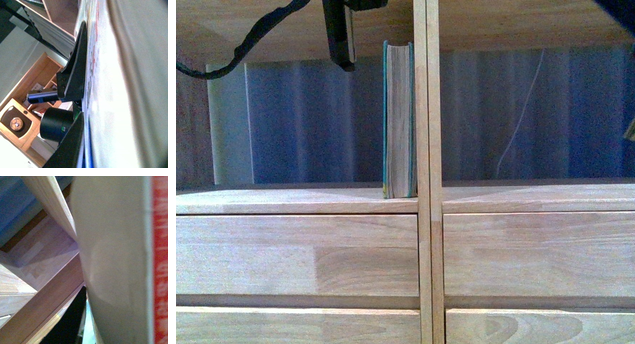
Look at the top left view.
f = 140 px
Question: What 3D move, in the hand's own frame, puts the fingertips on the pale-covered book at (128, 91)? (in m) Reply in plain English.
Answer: Relative to the jaws and in their own frame, the pale-covered book at (128, 91) is 0.014 metres right, 0.036 metres up and 0.022 metres back.

